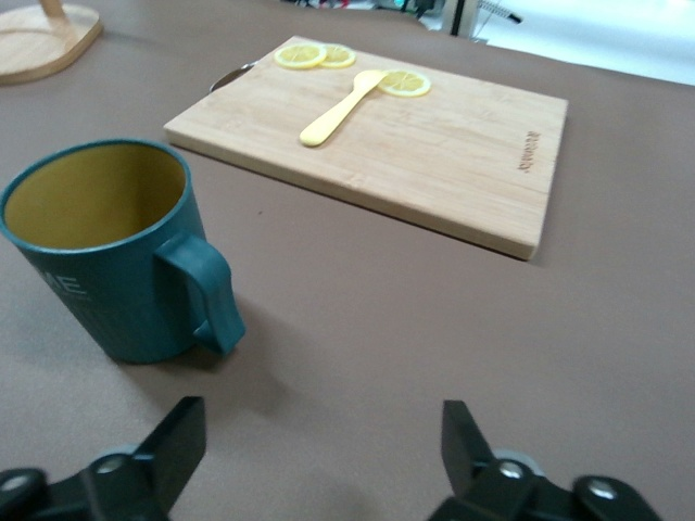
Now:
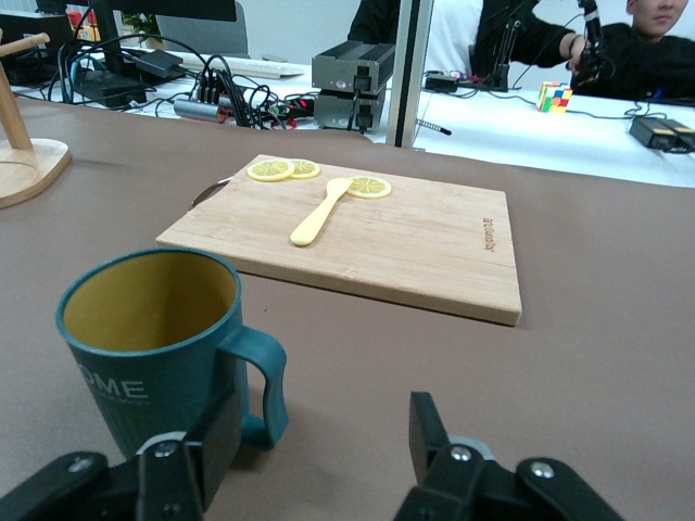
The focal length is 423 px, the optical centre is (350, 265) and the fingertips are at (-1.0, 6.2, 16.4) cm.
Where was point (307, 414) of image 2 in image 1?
[276, 324]
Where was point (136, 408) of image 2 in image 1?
[79, 302]
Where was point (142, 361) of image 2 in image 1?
[70, 259]
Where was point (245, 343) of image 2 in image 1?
[183, 252]
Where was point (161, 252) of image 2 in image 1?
[122, 143]
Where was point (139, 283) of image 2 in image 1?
[101, 176]
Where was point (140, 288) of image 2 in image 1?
[103, 180]
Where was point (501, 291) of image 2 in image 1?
[520, 220]
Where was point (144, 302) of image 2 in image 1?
[109, 195]
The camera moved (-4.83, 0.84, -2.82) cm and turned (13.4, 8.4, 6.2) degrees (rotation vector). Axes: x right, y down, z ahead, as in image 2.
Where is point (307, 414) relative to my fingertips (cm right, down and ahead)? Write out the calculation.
In image 1: (276, 324)
Lens distortion: small
Without the rotation = (276, 324) rotated by (-13.4, -8.4, -6.2) degrees = (216, 447)
Disparity in x = 216 − 307 = -91 px
Pixels from centre = 216 − 350 = -134 px
Depth = (focal length × move right − pixels from centre × move ahead) / disparity = (423 × (-4.83) − (-134) × (-2.82)) / (-91) = (-2043.09 − 377.88) / (-91) = -2420.97 / (-91) = 26.6 cm
Right of the camera = (x − centre x) × depth / focal length = (307 − 350) × 26.6 / 423 = -2.7 cm
Down from the camera = (y − centre y) × depth / focal length = (414 − 265) × 26.6 / 423 = 9.4 cm
From the fingertips = (right, down, depth) − fingertips = (-2.7, 9.4, 26.6) − (-1.0, 6.2, 16.4) = (-1.7, 3.2, 10.2) cm
If I closed now, would that point be between the fingertips? no
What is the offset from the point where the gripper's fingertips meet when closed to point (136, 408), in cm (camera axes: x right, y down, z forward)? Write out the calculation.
In image 1: (79, 302)
Lens distortion: small
Without the rotation = (79, 302) rotated by (-13.4, -8.4, -6.2) degrees = (-27, 456)
Disparity in x = -27 − 136 = -163 px
Pixels from centre = -27 − 350 = -377 px
Depth = (focal length × move right − pixels from centre × move ahead) / disparity = (423 × (-4.83) − (-377) × (-2.82)) / (-163) = (-2043.09 − 1063.14) / (-163) = -3106.23 / (-163) = 19.1 cm
Right of the camera ≈ -9.9 cm
Down from the camera ≈ 6.5 cm
From the fingertips = (right, down, depth) − fingertips = (-9.9, 6.5, 19.1) − (-1.0, 6.2, 16.4) = (-8.9, 0.3, 2.7) cm
If I closed now, would that point be between the fingertips? no
